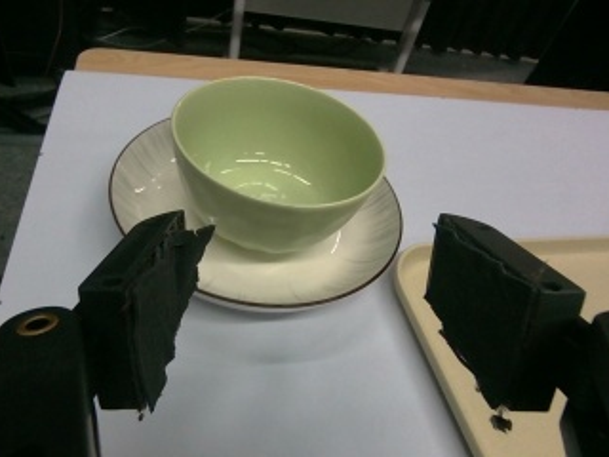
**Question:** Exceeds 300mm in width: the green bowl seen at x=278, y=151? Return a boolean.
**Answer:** false

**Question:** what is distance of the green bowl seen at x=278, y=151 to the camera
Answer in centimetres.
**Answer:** 29.0

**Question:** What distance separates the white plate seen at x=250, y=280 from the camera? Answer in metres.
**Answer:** 0.238

